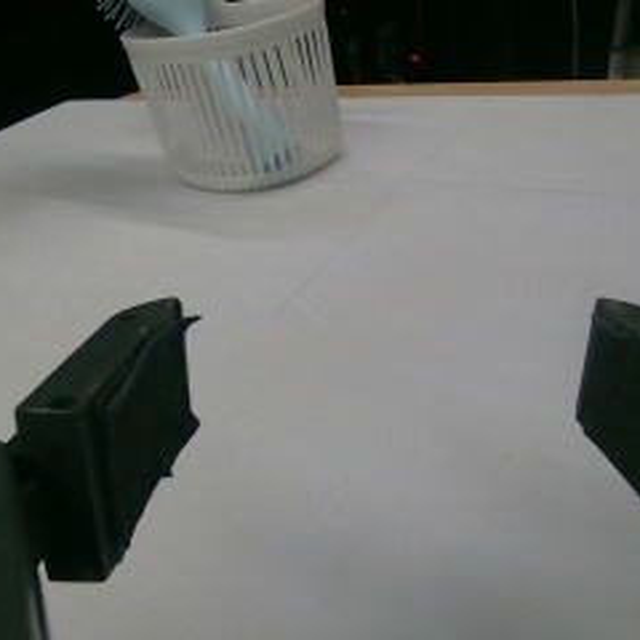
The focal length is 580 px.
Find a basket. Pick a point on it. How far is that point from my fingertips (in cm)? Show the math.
Where the fingertips would meet: at (383, 353), depth ≈ 11.2 cm
Basket: at (233, 84), depth ≈ 31.5 cm
Ahead = object depth - fingertip depth = 31.5 - 11.2 = 20.3 cm
Right of the fingertips ≈ -6.6 cm
Down from the fingertips ≈ -13.5 cm
Distance = sqrt(ahead^2 + right^2 + down^2) = sqrt(20.3^2 + (-6.6)^2 + (-13.5)^2) = 25.3 cm
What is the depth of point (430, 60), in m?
1.747
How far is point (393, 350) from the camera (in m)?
0.217
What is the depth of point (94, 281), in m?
0.302
